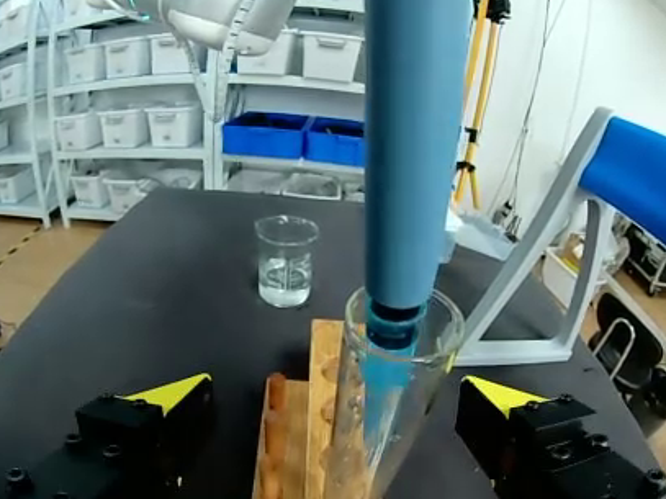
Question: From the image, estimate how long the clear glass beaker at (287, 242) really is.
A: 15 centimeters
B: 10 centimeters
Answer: B

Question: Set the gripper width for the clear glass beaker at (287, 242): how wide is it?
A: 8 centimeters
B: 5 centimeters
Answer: B

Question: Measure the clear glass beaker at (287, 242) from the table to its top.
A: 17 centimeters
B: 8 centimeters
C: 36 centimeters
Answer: B

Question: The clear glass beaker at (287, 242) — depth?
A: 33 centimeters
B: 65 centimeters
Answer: A

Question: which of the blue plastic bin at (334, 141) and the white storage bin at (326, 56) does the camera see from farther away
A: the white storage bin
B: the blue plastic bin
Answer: B

